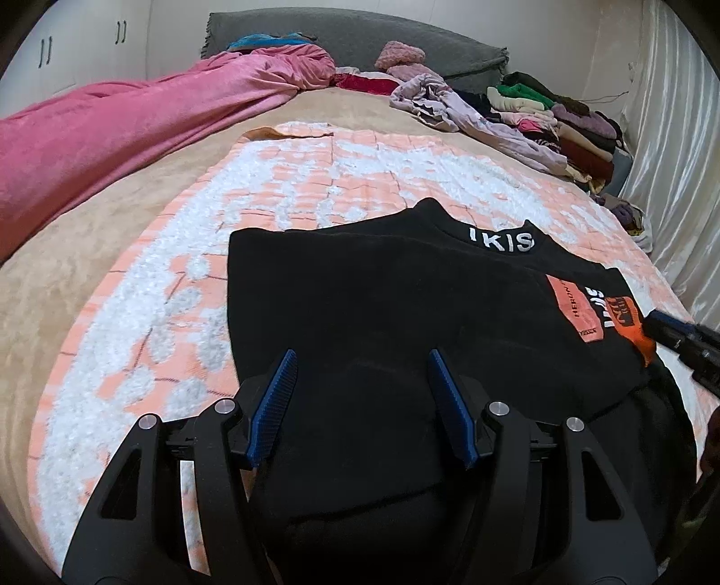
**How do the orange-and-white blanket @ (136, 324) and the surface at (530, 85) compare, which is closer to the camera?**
The orange-and-white blanket @ (136, 324)

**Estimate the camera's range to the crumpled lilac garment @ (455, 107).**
About 732 millimeters

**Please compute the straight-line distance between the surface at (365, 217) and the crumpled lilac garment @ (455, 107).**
About 786 millimeters

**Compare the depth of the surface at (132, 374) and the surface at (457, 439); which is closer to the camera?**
The surface at (457, 439)

